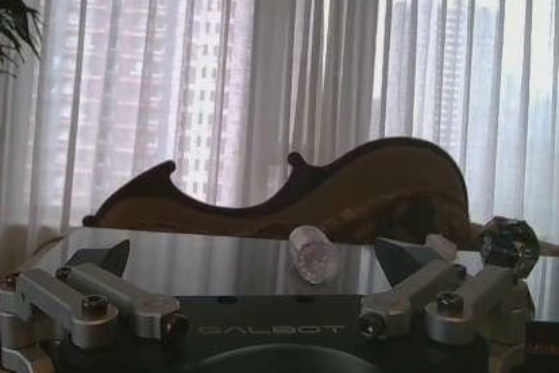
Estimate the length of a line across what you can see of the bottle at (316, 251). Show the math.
Physical span ≈ 6.6 cm
Endpoints: (293, 263), (333, 243)
Span in the image = √((333 − 293)² + (263 − 243)²) = 45 px
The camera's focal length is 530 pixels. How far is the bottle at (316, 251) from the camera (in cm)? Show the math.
Depth = focal length × physical span ÷ span in the image = 530 × 6.6 ÷ 45 = 77.7 cm
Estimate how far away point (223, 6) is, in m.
2.912
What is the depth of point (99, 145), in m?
2.832
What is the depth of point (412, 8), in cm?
304.4
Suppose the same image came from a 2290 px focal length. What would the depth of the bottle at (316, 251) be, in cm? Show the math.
Depth = focal length × physical span ÷ span in the image = 2290 × 6.6 ÷ 45 = 335.9 cm
